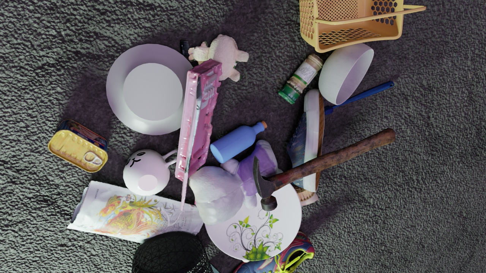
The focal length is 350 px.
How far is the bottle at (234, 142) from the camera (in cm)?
74.3
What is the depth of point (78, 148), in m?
0.620
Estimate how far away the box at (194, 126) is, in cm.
62.7
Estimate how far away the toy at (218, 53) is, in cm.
66.3
